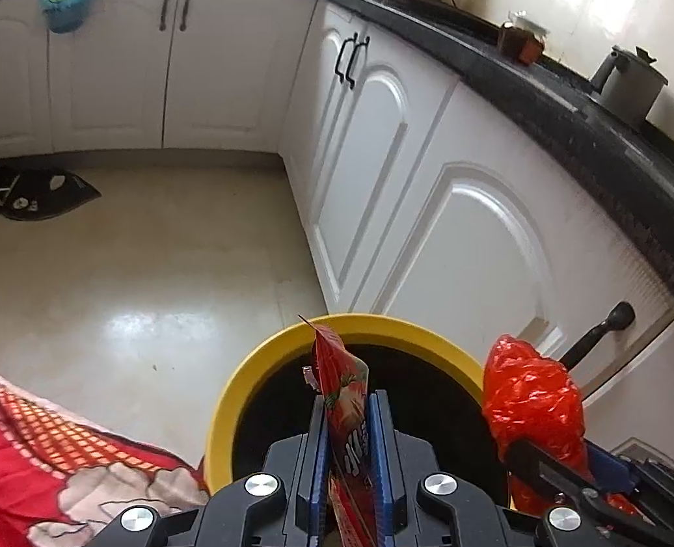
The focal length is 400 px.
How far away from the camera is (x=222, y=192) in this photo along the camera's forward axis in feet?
4.36

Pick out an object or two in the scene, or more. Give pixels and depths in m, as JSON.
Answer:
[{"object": "bag", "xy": [531, 395], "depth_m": 0.162}, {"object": "yellow-rimmed trash bin", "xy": [229, 415], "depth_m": 0.263}, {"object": "red snack wrapper", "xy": [346, 415], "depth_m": 0.099}]

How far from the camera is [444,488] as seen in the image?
7.1 cm

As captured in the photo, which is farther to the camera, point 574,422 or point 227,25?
point 227,25

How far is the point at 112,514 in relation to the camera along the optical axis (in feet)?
0.48

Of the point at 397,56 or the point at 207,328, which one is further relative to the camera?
the point at 207,328

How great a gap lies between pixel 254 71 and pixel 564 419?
130.3 centimetres

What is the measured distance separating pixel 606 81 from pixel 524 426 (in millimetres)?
779

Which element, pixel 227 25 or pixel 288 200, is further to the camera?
pixel 288 200

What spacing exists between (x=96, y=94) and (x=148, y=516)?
1.39 m

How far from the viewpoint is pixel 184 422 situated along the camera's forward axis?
2.471ft

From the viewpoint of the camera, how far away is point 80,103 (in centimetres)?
104.2

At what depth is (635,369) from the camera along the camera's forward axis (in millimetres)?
249

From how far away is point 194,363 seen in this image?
0.86 meters

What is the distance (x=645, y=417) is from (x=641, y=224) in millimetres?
152

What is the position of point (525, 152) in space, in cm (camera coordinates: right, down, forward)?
(19.5, -13.1, 37.3)

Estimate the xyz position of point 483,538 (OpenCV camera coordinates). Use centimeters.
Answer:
(2.6, 4.6, 5.5)

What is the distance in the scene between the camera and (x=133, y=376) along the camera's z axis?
0.79 m
